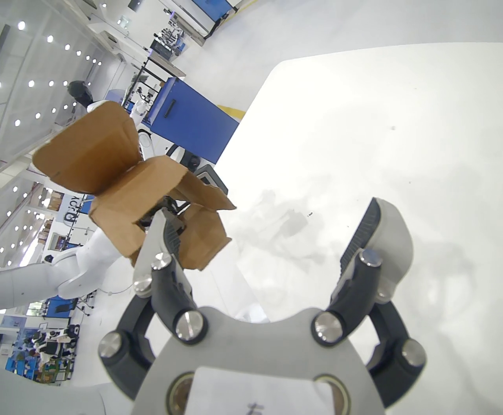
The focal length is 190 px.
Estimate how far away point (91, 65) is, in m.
4.717
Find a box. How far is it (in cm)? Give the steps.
Position in the image: (95, 157)
Edge pixels: (102, 228), (169, 158)
Size in pixels = √((169 − 102)² + (228 − 158)²) = 97 px
True size ≈ 8.2 cm
Distance from the camera = focal length × true size ÷ size in pixels = 190 × 8.2 ÷ 97 = 16.1 cm
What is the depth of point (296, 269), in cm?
35.7
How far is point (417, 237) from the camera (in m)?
0.254
